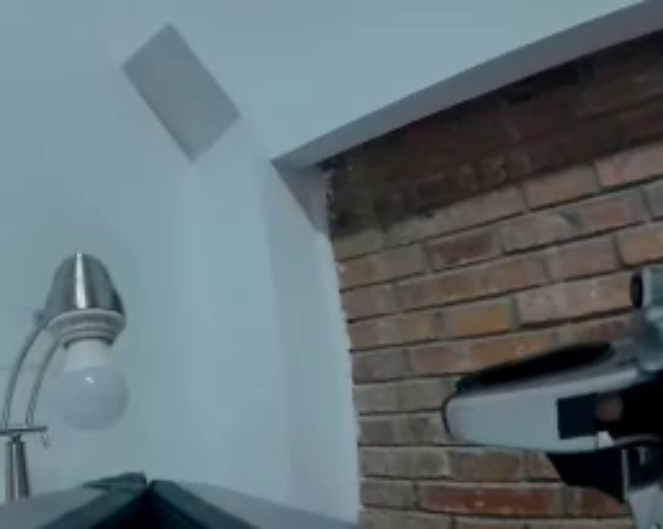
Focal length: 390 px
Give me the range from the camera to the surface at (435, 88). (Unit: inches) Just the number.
24.2
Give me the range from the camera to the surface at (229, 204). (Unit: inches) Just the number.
26.8
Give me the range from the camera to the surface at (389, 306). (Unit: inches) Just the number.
29.3
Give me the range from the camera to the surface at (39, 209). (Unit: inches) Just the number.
16.5
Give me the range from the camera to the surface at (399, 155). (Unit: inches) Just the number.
30.4
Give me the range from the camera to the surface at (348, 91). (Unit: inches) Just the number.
25.8
